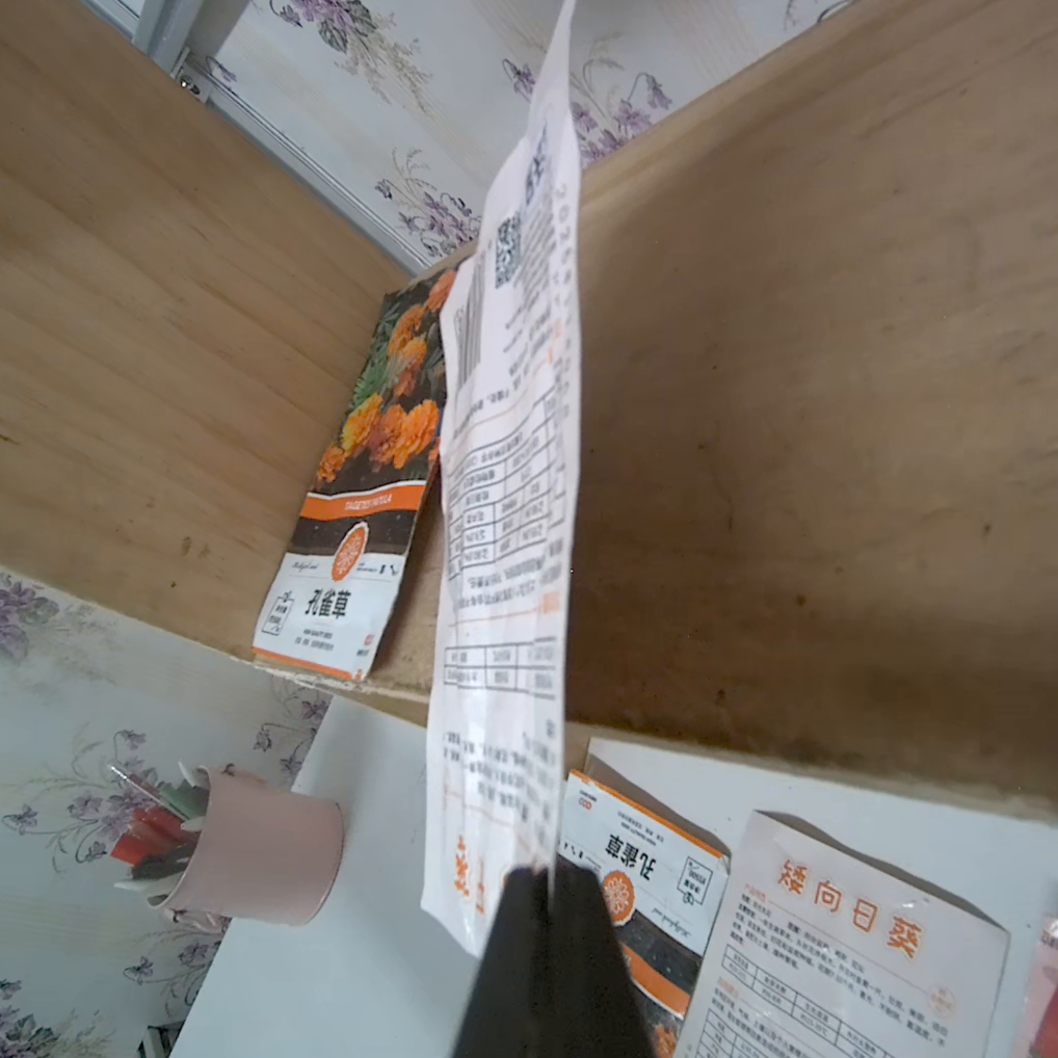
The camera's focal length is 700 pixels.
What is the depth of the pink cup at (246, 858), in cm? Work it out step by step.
Actual size ≈ 11.2 cm
Edge pixels: (195, 844), (332, 883)
Apparent size = √((332 - 195)² + (883 - 844)²) = 142 px
Depth = focal length · actual size / apparent size = 700 · 11.2 / 142 = 55.2 cm
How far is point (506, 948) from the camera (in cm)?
7.8
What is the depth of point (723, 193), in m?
0.195
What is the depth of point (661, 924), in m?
0.350
